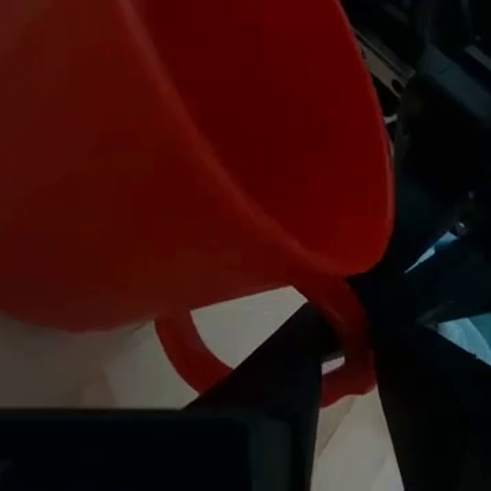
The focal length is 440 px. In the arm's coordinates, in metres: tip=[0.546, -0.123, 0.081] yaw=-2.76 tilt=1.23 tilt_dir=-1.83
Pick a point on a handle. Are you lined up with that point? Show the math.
Handle: at (199, 367)
Where the gripper would land if lowered straight down: (200, 354)
Error right in the image ≈ -0.001 m
Error up in the image ≈ -0.004 m
Image right, in the arm's axes = (cos(yaw), sin(yaw)) = (cos(-2.76), sin(-2.76)) = (-0.928, -0.372)
Image up, in the arm's axes = (-sin(yaw), cos(yaw)) = (0.372, -0.928)
Move = error right · image right + error up · image up = -0.001 · (-0.928, -0.372) + (-0.004) · (0.372, -0.928) = (-0.001, 0.004) m
Target = tip + move = (0.546, -0.123) + (-0.001, 0.004) = (0.545, -0.119) m
Distance to move = √((-0.001)² + 0.004²) = 0.004 m
Lined up (within 0.02 m)? 0.004 < 0.02, so yes
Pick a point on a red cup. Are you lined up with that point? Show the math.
Red cup: at (141, 176)
Where the gripper would land if lowered straight down: (200, 354)
Error right in the image ≈ -0.064 m
Error up in the image ≈ 0.005 m
Image right, in the arm's axes = (cos(yaw), sin(yaw)) = (cos(-2.76), sin(-2.76)) = (-0.928, -0.372)
Image up, in the arm's axes = (-sin(yaw), cos(yaw)) = (0.372, -0.928)
Move = error right · image right + error up · image up = -0.064 · (-0.928, -0.372) + 0.005 · (0.372, -0.928) = (0.061, 0.019) m
Target = tip + move = (0.546, -0.123) + (0.061, 0.019) = (0.607, -0.104) m
Distance to move = √(0.061² + 0.019²) = 0.064 m
Lined up (within 0.02 m)? 0.064 ≥ 0.02, so no
